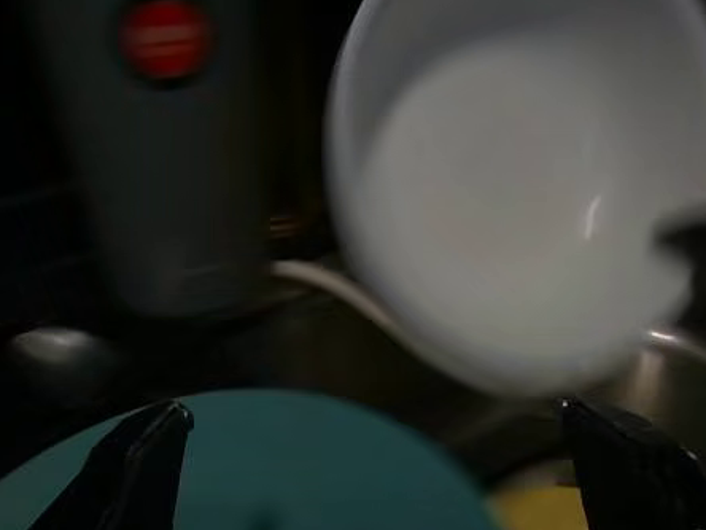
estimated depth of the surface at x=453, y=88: 24 centimetres
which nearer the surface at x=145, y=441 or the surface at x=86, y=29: The surface at x=145, y=441
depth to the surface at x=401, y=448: 21 centimetres
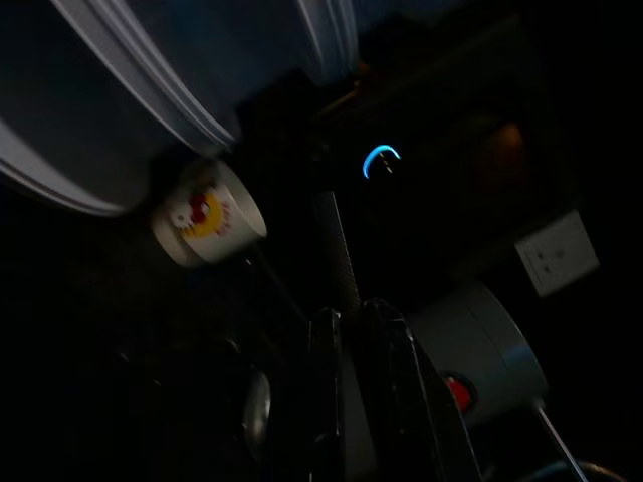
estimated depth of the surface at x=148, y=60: 18 centimetres
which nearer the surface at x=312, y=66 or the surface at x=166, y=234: The surface at x=312, y=66
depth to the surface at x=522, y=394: 37 centimetres
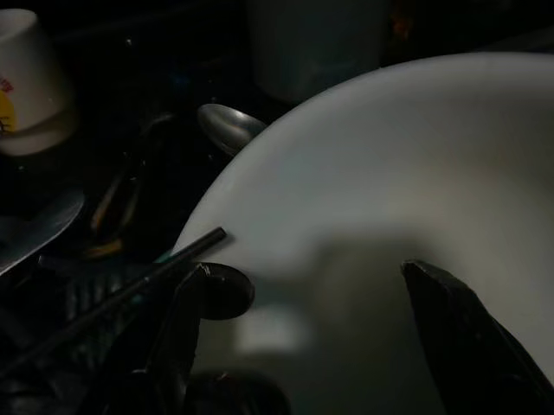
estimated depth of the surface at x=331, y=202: 12 centimetres
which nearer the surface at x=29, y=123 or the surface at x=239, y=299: The surface at x=239, y=299
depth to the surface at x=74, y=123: 29 centimetres
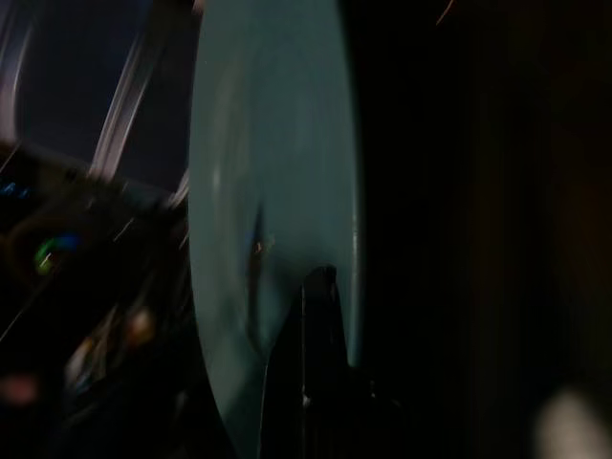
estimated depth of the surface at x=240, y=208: 20 centimetres
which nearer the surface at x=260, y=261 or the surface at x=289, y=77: The surface at x=289, y=77
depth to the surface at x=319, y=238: 13 centimetres
